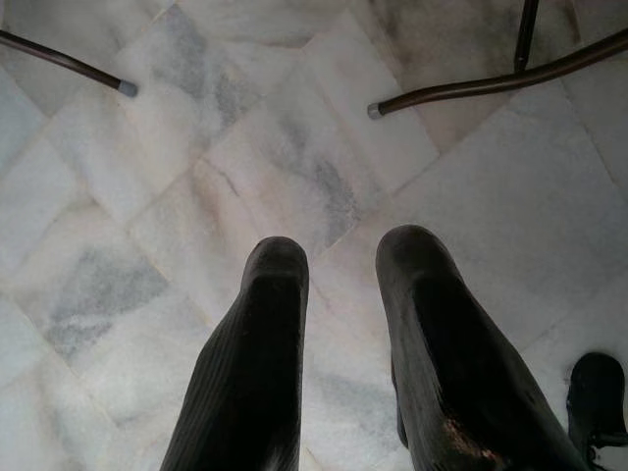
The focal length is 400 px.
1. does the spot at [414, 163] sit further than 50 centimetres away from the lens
Yes
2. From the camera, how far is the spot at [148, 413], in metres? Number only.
0.658
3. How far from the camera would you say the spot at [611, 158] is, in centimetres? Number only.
57.9
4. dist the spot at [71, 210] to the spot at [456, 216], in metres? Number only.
0.660
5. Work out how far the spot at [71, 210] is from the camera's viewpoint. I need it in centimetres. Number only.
70.7
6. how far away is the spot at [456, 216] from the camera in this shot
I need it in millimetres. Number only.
613
